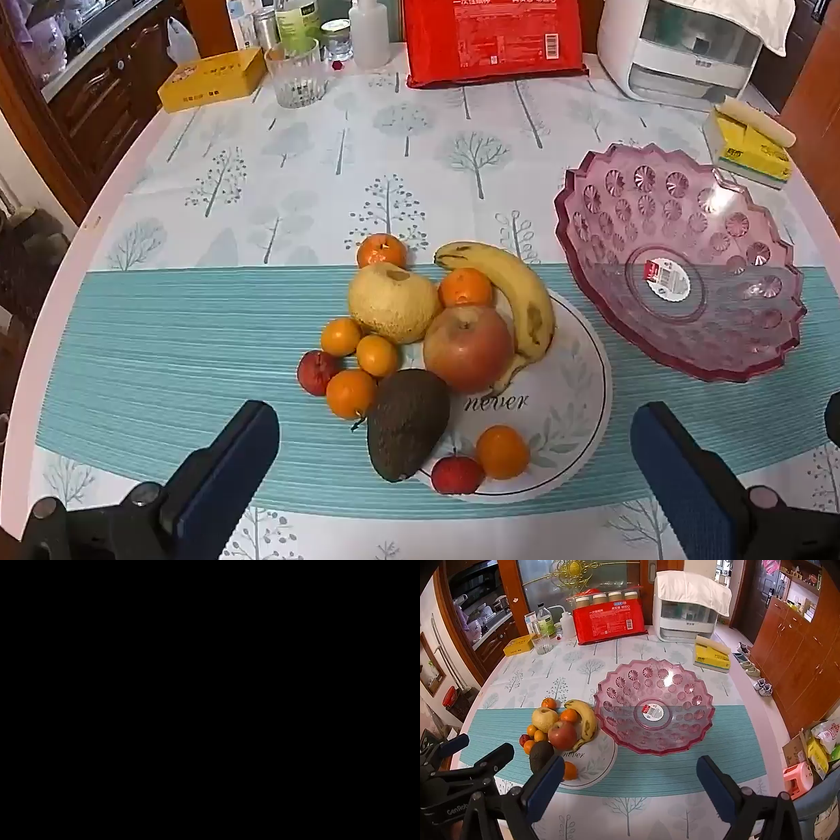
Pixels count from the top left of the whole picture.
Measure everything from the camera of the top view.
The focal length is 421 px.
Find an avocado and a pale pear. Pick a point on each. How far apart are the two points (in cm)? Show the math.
Avocado: pixel (404, 425), depth ≈ 26.7 cm
Pale pear: pixel (393, 302), depth ≈ 30.9 cm
Offset across the image ≈ 8.1 cm
Depth offset = 30.9 - 26.7 = 4.2 cm
Total distance = √(offset across the image² + depth offset²) = √(8.1² + 4.2²) = 9.1 cm
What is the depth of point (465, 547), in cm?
26.5
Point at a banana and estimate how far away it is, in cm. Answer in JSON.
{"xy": [515, 295], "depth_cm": 35.4}
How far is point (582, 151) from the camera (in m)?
0.51
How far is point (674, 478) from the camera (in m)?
0.08
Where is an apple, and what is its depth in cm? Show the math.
Location: (468, 346)
Edge pixels: (443, 379), (497, 312)
Span in pixels = √((497 - 443)² + (379 - 312)²) = 86 px
Real span ≈ 6.3 cm
Depth = focal length · real span / span in pixels = 421 · 6.3 / 86 = 30.8 cm
